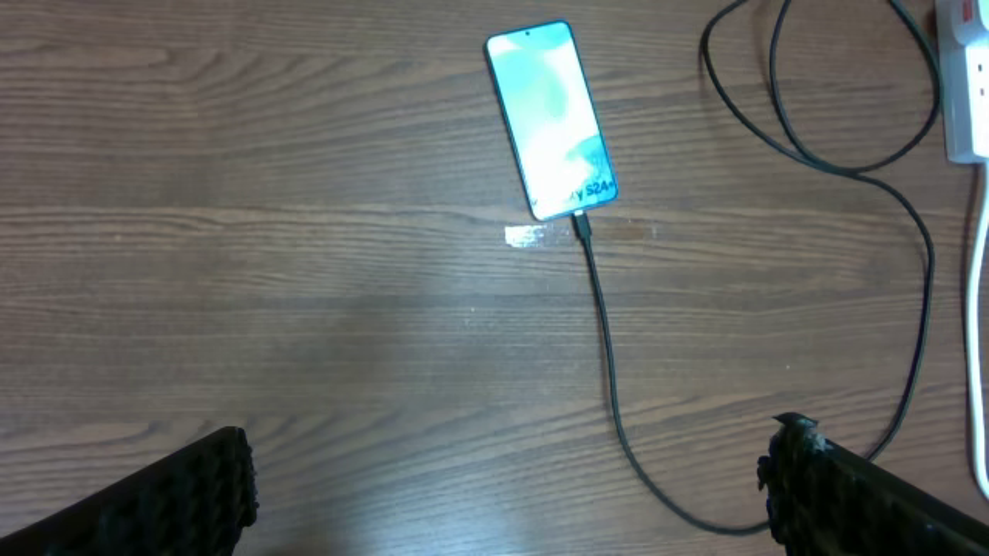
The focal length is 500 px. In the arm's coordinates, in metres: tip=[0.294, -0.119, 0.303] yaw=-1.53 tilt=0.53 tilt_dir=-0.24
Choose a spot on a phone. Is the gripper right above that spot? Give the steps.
Phone: at (536, 70)
Going straight down, the gripper lands at: (431, 338)
Offset right in the picture ≈ 0.082 m
Offset up in the picture ≈ 0.221 m
Picture right, in the arm's axes = (cos(yaw), sin(yaw)) = (cos(-1.53), sin(-1.53)) = (0.041, -0.999)
Picture up, in the arm's axes = (-sin(yaw), cos(yaw)) = (0.999, 0.041)
Move = offset right × picture right + offset up × picture up = 0.082 × (0.041, -0.999) + 0.221 × (0.999, 0.041) = (0.224, -0.073) m
New position = tip + move = (0.294, -0.119) + (0.224, -0.073) = (0.518, -0.192) m
Distance to move = √(0.224² + (-0.073)²) = 0.236 m
Lined up (within 0.02 m)? 0.236 ≥ 0.02, so no
